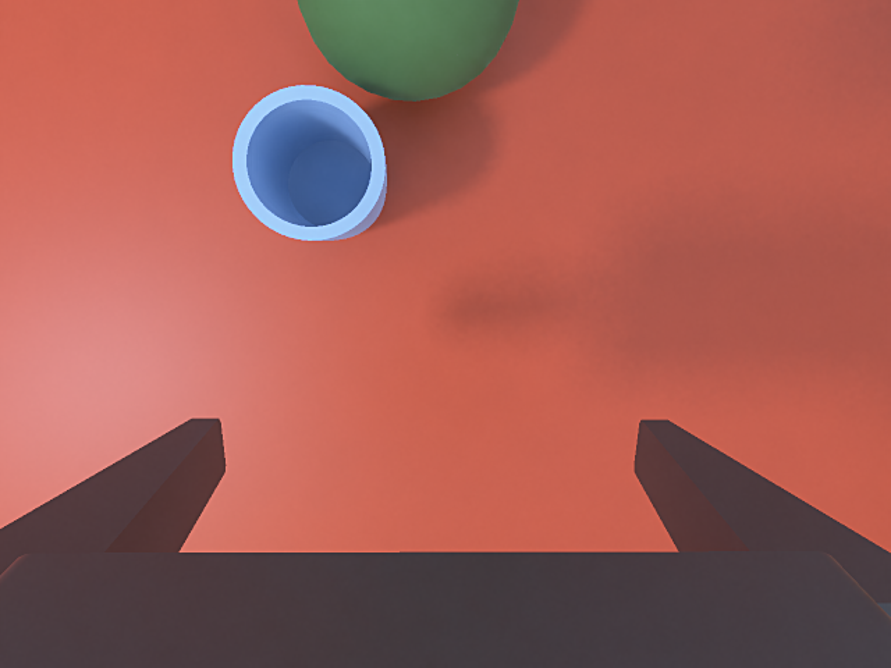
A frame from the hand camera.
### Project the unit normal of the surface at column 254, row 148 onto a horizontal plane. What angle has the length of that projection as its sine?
About 88°.

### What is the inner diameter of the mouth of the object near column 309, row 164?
About 33 millimeters.

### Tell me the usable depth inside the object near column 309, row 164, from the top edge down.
About 50 millimeters.

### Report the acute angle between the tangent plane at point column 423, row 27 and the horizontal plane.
About 39°.

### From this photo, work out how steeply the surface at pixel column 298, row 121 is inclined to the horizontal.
About 89°.

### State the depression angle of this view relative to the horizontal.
About 81°.

